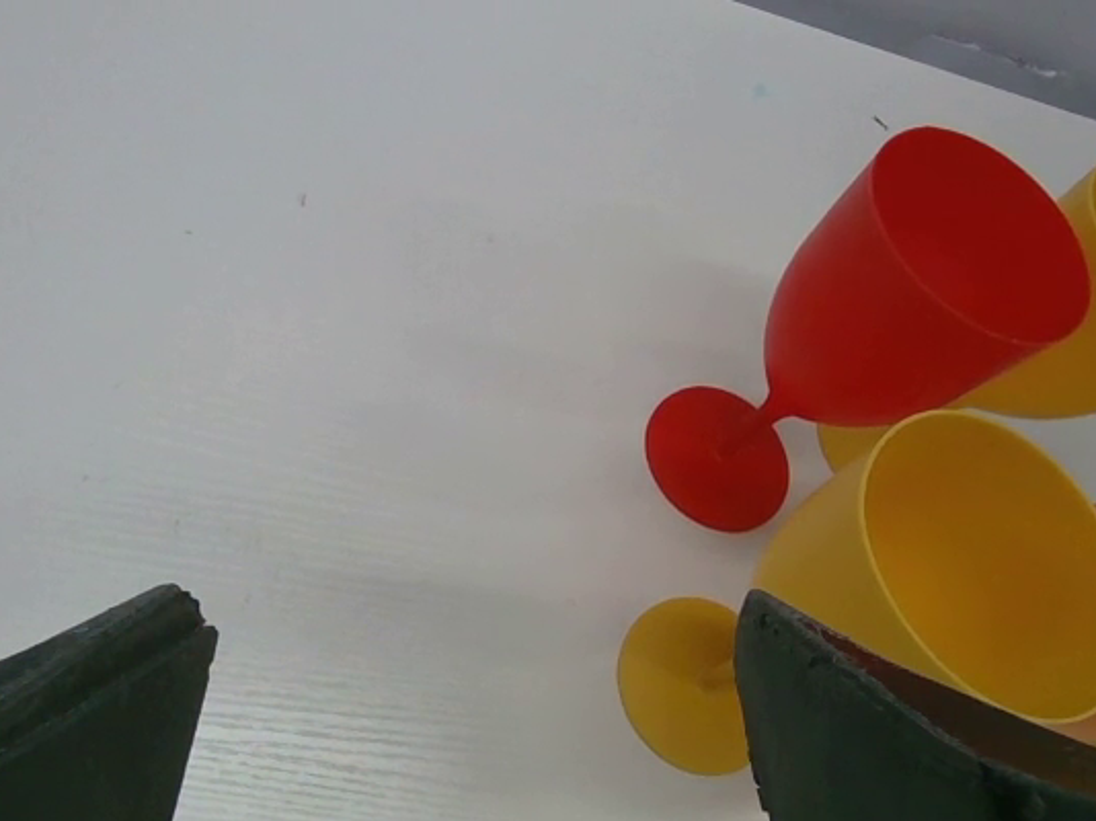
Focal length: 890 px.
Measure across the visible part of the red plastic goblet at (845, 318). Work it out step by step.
Physical span ≈ 18.3 cm
Endpoints: (644, 443), (1048, 194)
Apparent span = √((1048 - 644)² + (443 - 194)²) = 475 px
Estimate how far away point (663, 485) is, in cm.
40.7
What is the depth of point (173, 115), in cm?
41.6
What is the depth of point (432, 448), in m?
0.385
